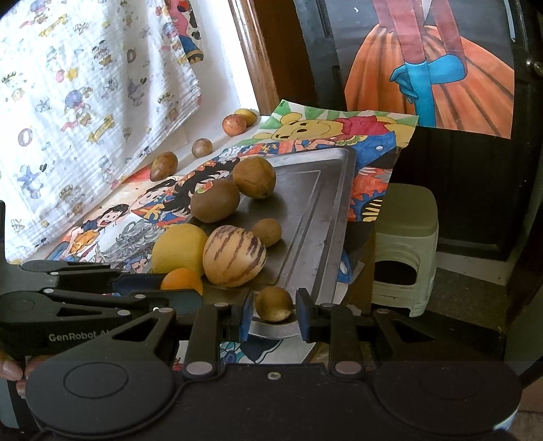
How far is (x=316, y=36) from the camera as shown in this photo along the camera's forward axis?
0.621 meters

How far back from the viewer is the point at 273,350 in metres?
0.159

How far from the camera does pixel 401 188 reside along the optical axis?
2.342ft

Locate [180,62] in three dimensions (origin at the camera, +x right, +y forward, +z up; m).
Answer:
(-0.229, 0.484, 0.418)

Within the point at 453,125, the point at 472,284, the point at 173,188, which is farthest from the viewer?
the point at 472,284

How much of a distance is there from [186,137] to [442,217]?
36.67 inches

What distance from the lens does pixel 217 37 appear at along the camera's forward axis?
0.557 m

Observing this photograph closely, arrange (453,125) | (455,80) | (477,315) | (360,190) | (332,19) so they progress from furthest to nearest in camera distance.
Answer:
(477,315) → (453,125) → (332,19) → (455,80) → (360,190)

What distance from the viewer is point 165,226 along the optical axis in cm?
33.7

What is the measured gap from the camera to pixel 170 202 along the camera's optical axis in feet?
1.310

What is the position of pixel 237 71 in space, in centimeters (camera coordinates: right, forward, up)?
(-10.8, 62.3, 47.1)

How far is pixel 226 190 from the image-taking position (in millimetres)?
289

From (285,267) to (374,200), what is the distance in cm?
12.6

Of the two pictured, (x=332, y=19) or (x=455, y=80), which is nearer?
(x=455, y=80)

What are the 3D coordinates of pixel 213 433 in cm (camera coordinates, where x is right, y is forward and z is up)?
(-1.1, 3.5, -3.7)

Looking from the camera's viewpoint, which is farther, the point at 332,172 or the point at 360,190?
the point at 332,172

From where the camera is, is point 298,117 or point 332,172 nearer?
point 332,172

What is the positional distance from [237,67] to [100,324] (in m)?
0.738

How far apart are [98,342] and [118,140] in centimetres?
51.3

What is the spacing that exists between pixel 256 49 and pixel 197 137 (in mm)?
292

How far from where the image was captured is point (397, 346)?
0.197 ft

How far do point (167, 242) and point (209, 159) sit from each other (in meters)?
0.361

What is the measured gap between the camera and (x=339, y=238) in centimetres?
20.7
